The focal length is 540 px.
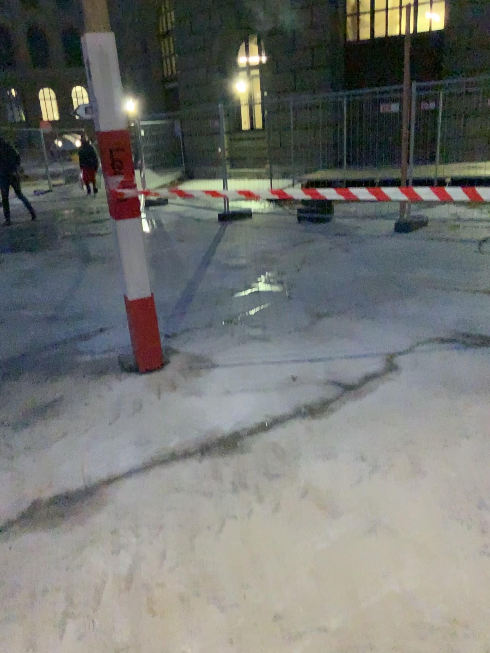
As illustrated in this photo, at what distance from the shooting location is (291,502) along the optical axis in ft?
7.48

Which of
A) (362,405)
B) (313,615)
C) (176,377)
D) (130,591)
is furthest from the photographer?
(176,377)

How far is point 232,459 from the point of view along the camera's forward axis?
8.55 feet

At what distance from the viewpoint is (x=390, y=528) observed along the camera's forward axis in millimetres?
2105

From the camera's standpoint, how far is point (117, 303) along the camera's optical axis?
16.3ft

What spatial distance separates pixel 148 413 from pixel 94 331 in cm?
150

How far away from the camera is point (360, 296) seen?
4996 mm

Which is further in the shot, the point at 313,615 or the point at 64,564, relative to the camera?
the point at 64,564

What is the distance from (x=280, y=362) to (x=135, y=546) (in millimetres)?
1835

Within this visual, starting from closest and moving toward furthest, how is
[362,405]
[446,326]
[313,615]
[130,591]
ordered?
[313,615] < [130,591] < [362,405] < [446,326]

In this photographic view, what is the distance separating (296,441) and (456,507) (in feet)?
2.69

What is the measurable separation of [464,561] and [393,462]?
2.04 feet

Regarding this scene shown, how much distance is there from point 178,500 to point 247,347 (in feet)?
5.78

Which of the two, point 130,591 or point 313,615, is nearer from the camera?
point 313,615

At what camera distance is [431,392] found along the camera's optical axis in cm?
313

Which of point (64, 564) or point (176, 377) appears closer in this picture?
point (64, 564)

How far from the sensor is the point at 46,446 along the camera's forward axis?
279cm

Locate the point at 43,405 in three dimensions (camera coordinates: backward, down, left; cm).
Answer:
(-321, 51, 119)

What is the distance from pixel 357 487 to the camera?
235 centimetres

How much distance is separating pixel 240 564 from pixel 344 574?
0.37 m

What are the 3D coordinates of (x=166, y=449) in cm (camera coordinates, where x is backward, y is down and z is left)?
(-269, 64, 39)

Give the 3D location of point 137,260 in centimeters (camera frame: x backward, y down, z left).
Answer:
(-340, -37, 66)

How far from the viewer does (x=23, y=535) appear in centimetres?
217
